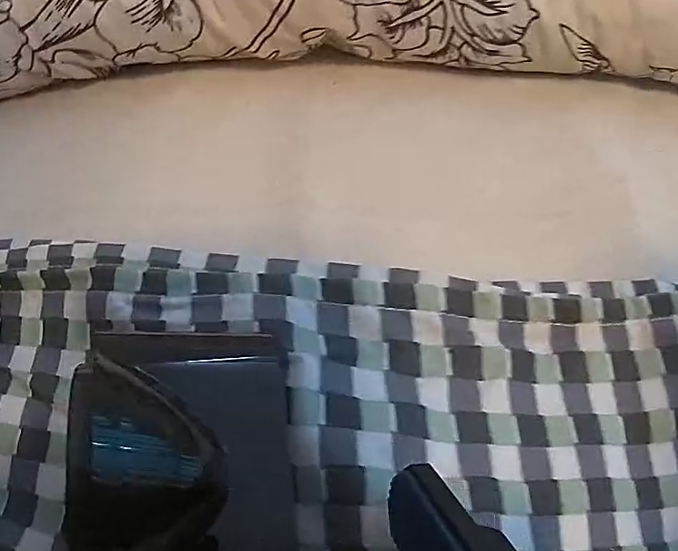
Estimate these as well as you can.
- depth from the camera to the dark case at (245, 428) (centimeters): 11.4
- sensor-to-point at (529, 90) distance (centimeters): 25.3
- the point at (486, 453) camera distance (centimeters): 14.1
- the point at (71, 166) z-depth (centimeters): 21.6
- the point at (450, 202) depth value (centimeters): 20.6
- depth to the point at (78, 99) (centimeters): 24.7
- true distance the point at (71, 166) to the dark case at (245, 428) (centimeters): 15.9
